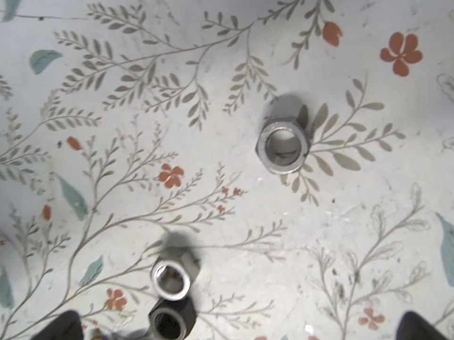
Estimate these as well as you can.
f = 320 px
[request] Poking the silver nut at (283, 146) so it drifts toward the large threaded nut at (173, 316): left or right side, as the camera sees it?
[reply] right
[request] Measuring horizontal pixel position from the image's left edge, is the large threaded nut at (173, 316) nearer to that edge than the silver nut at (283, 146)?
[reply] yes
